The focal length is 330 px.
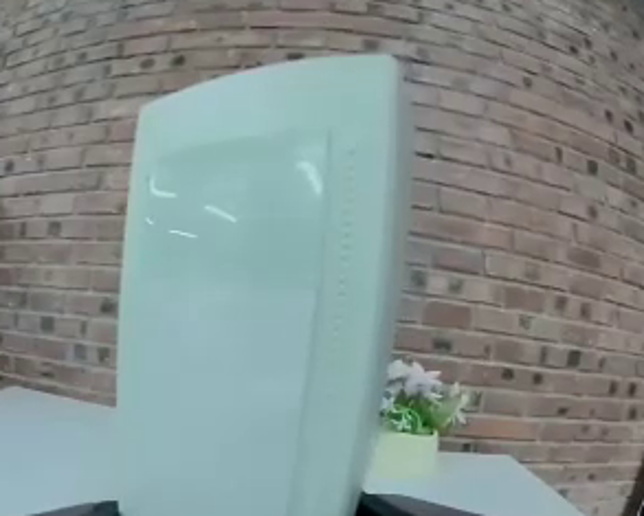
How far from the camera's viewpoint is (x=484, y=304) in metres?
0.71

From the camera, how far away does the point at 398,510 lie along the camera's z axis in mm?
62

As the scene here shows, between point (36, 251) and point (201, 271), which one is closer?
point (201, 271)

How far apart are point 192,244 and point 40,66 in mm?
1118

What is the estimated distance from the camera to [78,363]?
1.992 ft

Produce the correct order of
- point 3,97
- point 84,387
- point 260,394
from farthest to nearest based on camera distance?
point 3,97
point 84,387
point 260,394

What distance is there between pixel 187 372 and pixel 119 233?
2.418 feet

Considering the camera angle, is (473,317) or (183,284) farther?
(473,317)

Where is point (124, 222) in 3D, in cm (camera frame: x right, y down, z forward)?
(-42.9, -9.5, 66.3)

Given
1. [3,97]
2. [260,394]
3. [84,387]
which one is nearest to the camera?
[260,394]

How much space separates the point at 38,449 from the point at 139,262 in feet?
1.89

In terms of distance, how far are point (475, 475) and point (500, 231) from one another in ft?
1.66

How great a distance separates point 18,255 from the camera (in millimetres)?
627

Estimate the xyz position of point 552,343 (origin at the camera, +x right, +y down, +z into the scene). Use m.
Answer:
(0.549, 0.172, 0.719)

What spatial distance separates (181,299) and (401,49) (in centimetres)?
90.0

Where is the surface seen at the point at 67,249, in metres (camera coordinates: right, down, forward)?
(-0.584, -0.048, 0.642)

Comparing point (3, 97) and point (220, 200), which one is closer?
point (220, 200)

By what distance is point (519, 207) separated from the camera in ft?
2.46

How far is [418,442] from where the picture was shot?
20.23 inches

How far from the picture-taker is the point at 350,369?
5.3 cm

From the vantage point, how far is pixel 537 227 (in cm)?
74.8

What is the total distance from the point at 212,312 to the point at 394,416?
0.54 m

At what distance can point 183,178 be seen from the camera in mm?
65
